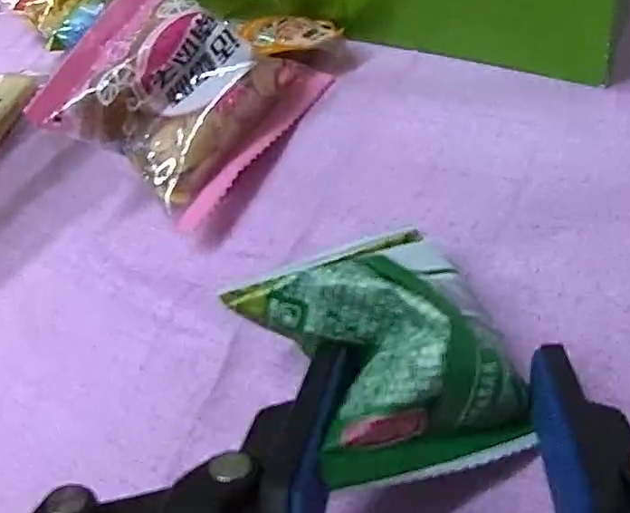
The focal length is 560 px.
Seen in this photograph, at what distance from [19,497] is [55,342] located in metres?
0.054

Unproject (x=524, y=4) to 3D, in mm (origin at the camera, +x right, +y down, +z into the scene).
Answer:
(63, -80, 153)

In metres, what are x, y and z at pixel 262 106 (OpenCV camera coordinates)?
(-0.019, -0.050, 0.185)

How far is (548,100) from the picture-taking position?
16.6cm

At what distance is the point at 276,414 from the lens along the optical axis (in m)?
0.099

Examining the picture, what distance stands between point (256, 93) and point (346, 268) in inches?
3.66

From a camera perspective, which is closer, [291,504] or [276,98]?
[291,504]

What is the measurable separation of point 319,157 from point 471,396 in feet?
0.339

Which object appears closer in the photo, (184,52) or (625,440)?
(625,440)

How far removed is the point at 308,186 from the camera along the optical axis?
0.176 m

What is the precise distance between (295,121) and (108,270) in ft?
0.276

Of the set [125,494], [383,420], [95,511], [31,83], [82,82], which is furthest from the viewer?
[31,83]

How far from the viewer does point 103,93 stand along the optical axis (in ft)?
0.538

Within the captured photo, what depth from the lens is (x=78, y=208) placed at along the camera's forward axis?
20.9 cm

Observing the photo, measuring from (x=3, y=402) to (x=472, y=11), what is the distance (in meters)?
0.210

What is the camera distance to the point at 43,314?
184 mm

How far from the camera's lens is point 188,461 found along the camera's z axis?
0.453 ft

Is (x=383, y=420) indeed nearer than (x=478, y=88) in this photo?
Yes

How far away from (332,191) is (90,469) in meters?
0.113

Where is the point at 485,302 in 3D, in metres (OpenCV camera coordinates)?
(0.043, 0.012, 0.136)

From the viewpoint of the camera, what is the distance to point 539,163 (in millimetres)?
154

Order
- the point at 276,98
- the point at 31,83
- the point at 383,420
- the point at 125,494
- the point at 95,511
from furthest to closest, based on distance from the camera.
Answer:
1. the point at 31,83
2. the point at 276,98
3. the point at 125,494
4. the point at 383,420
5. the point at 95,511

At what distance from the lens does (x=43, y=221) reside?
21.2 cm
